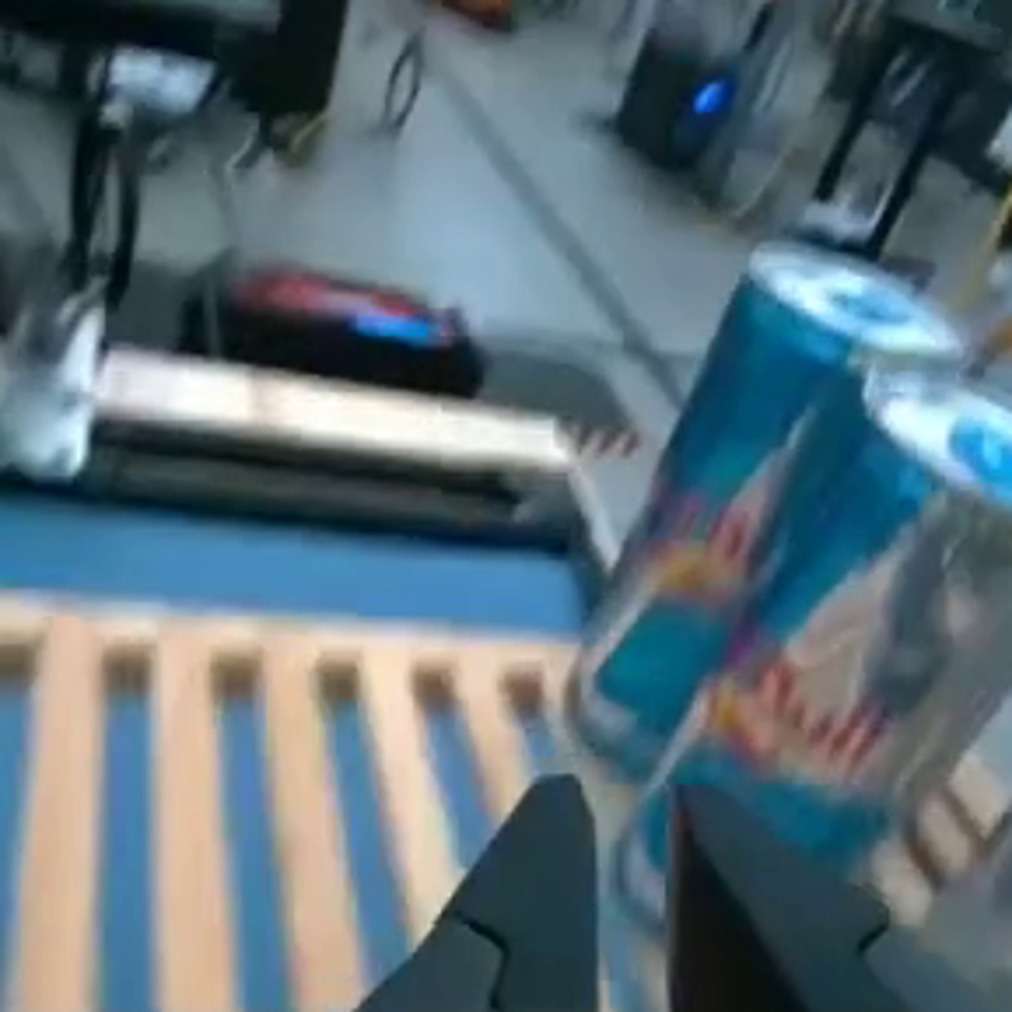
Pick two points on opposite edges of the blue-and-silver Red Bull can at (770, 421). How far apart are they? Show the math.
Real span ≈ 13.6 cm
Opposite edges: (568, 688), (884, 273)
Apparent span = √((884 - 568)² + (688 - 273)²) = 522 px
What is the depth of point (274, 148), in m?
3.46
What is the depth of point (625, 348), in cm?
312.6
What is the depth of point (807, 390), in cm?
24.4
